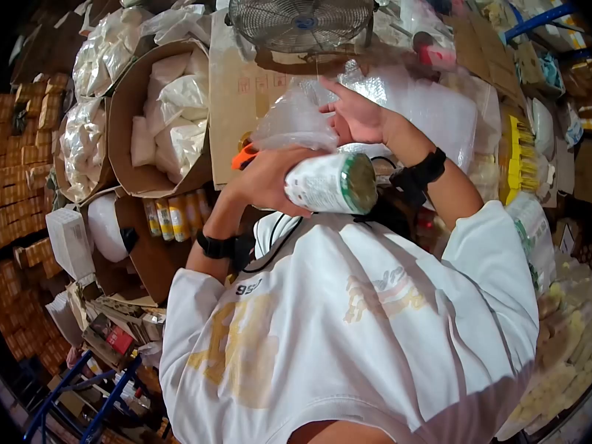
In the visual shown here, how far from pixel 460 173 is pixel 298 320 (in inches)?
13.12

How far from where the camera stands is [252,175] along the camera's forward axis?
34.1cm

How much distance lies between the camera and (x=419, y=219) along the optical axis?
1173mm

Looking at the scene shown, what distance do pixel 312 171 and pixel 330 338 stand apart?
0.212m

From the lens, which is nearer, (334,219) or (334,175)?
(334,175)

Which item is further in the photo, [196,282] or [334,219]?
[334,219]

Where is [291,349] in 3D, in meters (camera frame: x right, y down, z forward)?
(-0.006, 0.130, 0.207)

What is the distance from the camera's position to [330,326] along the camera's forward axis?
222 mm

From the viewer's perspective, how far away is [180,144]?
3.472 feet

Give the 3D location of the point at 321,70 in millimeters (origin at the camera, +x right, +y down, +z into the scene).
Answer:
(93, -582, 729)

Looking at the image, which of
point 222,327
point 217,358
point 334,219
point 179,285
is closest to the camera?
point 217,358

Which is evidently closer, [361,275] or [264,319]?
[264,319]

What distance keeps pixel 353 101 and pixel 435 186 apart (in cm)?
19.0

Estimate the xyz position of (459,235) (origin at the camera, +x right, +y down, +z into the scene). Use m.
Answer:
(0.271, 0.021, 0.307)

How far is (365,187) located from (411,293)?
15.4 centimetres

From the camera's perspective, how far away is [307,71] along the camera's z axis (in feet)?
2.416

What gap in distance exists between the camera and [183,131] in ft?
3.508

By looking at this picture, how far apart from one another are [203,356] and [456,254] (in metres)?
0.400

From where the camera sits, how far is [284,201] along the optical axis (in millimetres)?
354

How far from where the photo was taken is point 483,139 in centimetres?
61.7

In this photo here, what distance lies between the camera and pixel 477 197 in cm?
29.1

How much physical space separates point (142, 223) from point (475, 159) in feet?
5.239

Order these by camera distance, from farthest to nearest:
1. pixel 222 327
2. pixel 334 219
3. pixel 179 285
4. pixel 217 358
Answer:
1. pixel 334 219
2. pixel 179 285
3. pixel 222 327
4. pixel 217 358
